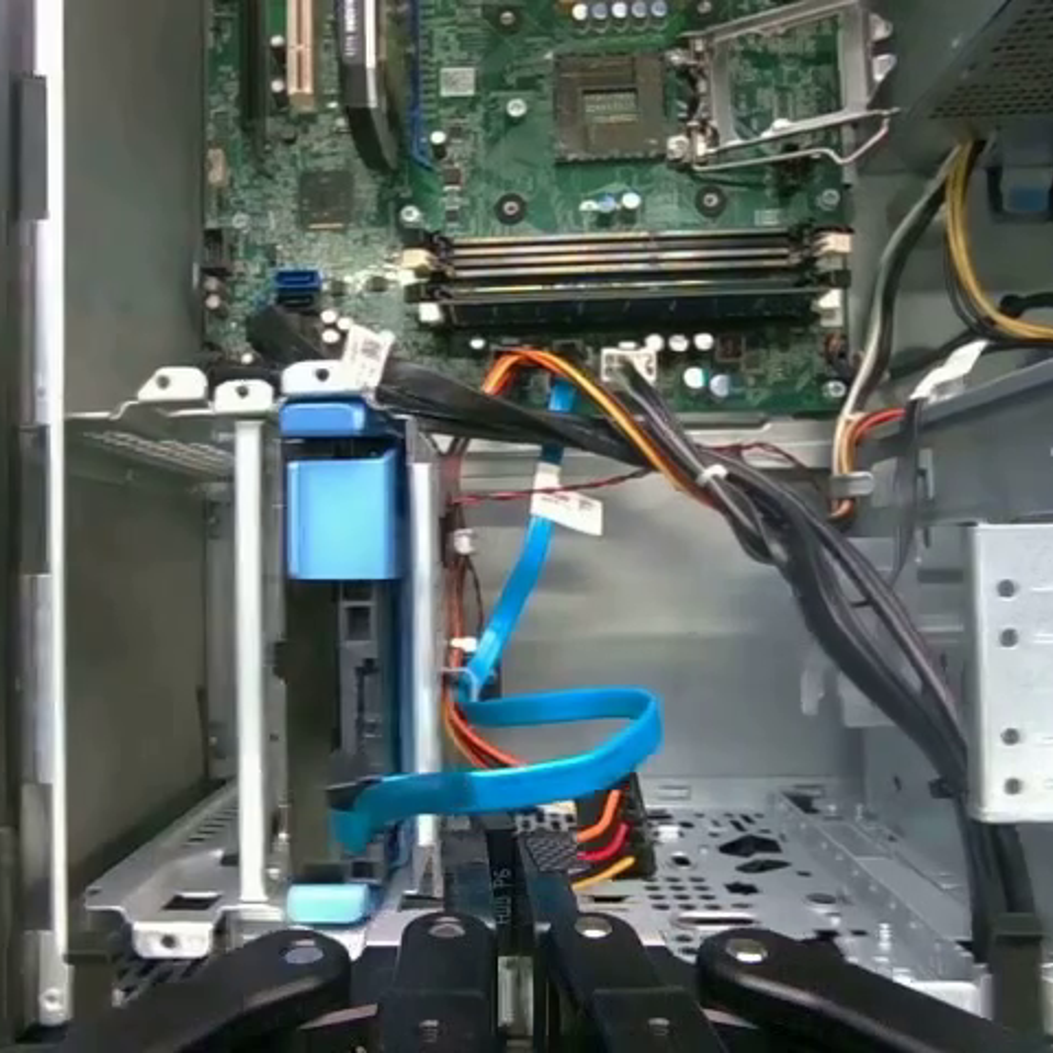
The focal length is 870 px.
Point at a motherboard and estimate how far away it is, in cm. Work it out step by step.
Pixel: (461, 176)
Opposite edges: (207, 207), (847, 207)
Apparent size = 847 - 207 = 640 px
Physical size ≈ 24.4 cm
Depth = focal length * physical size / apparent size = 870 * 24.4 / 640 = 33.2 cm
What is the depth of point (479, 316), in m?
0.314
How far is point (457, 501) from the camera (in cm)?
27.1
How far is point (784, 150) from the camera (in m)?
0.315
